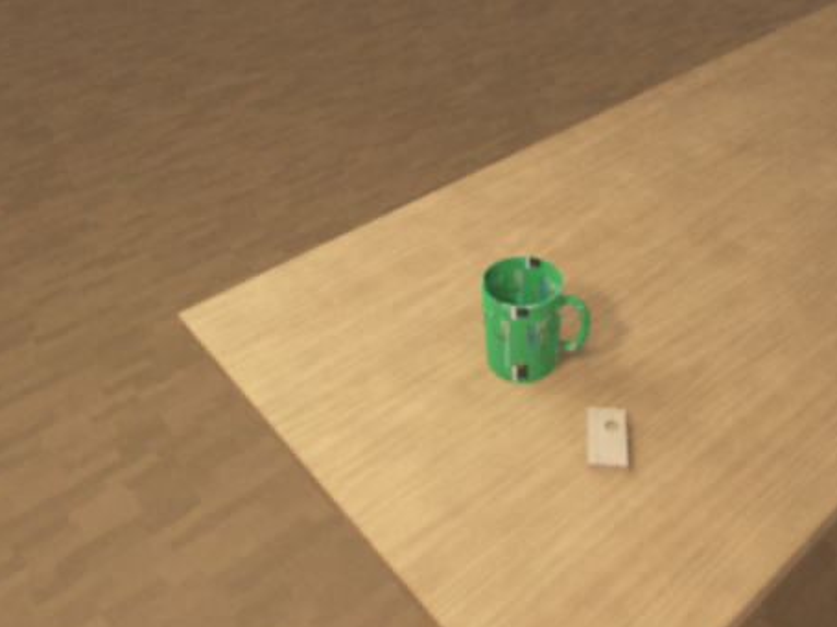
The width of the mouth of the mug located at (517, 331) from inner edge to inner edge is 8cm.
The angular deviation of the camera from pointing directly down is 48 degrees.
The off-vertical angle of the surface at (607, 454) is 88 degrees.
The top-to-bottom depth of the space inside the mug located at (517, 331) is 10cm.
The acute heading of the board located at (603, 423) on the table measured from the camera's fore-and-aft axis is 14 degrees.
